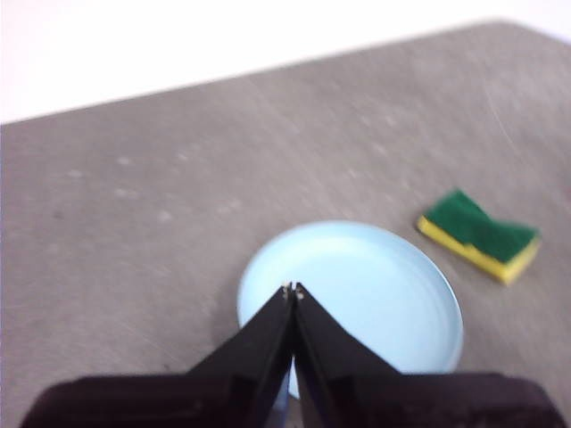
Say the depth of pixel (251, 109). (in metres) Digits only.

0.703

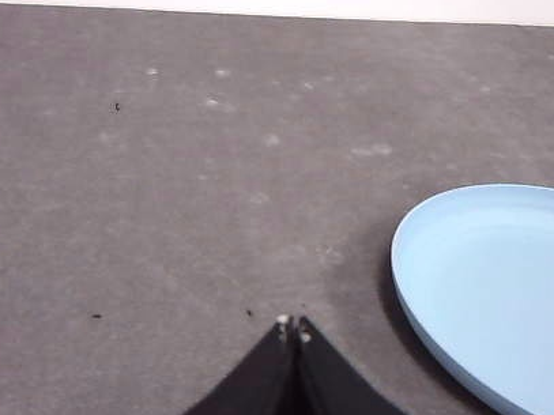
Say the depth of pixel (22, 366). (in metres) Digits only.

0.269

